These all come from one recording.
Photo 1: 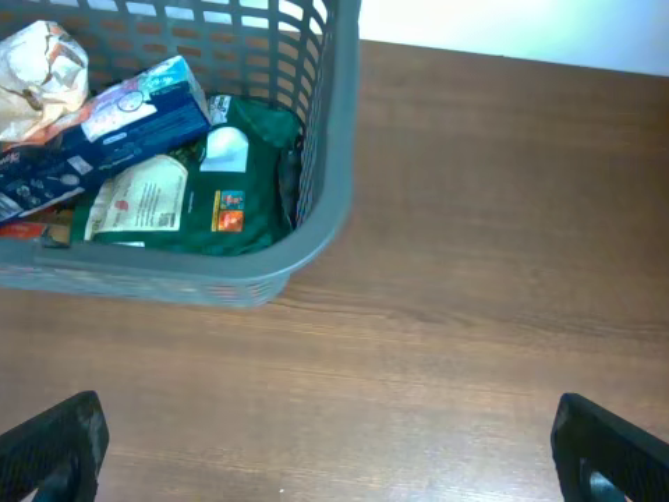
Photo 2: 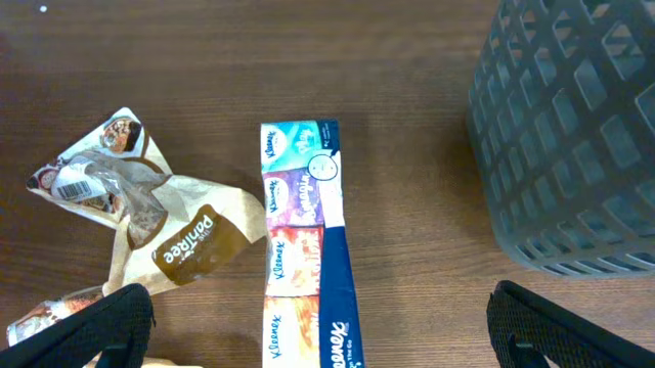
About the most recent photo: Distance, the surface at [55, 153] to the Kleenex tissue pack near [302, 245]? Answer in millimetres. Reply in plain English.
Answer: The real-world distance between the surface at [55, 153] and the Kleenex tissue pack near [302, 245] is approximately 324 millimeters.
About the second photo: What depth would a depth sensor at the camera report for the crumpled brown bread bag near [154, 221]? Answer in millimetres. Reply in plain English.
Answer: In camera coordinates, the crumpled brown bread bag near [154, 221] has a depth of 280 millimeters.
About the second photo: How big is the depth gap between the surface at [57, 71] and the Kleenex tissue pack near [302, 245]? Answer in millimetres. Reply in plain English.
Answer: The difference in camera distance, the surface at [57, 71] minus the Kleenex tissue pack near [302, 245], is 164 millimeters.
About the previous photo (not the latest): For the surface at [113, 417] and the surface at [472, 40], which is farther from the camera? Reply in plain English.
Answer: Ranking the surface at [113, 417] and the surface at [472, 40] by depth, the farther comes out as the surface at [472, 40].
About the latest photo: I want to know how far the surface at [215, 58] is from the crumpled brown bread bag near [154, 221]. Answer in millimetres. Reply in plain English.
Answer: In the real scene, the surface at [215, 58] and the crumpled brown bread bag near [154, 221] are separated by 247 millimeters, point to point.
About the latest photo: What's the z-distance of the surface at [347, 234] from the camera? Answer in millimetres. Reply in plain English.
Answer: By my estimate, the surface at [347, 234] is 332 millimeters from the camera.
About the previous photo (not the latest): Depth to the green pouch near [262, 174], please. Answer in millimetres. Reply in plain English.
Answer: From where the picture was taken, the green pouch near [262, 174] is about 466 millimeters away.
